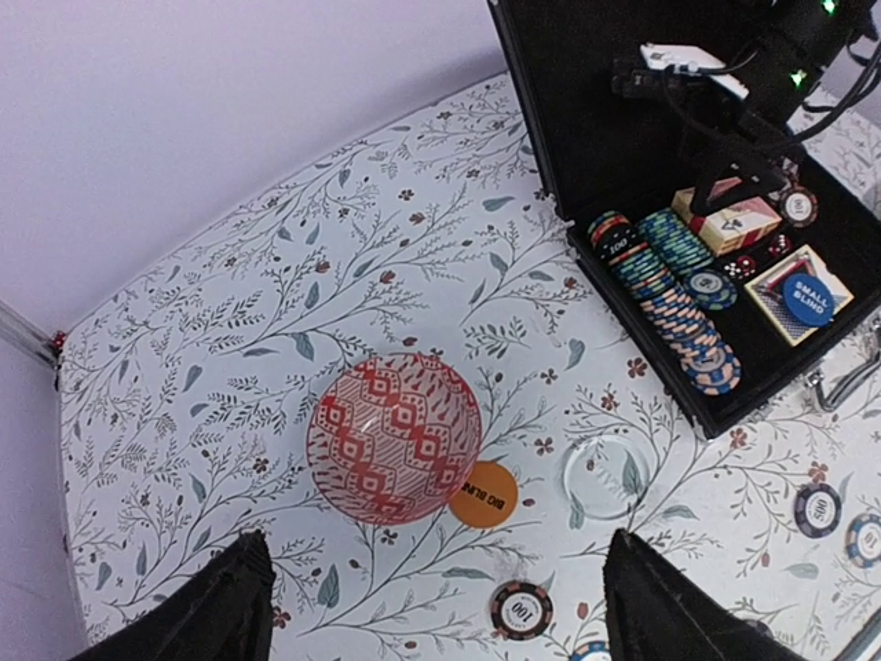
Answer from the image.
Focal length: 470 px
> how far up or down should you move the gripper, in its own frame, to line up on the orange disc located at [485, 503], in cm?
15.6 centimetres down
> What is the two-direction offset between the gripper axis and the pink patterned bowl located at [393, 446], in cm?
3.3 centimetres left and 13.9 centimetres down
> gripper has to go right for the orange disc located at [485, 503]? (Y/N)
Y
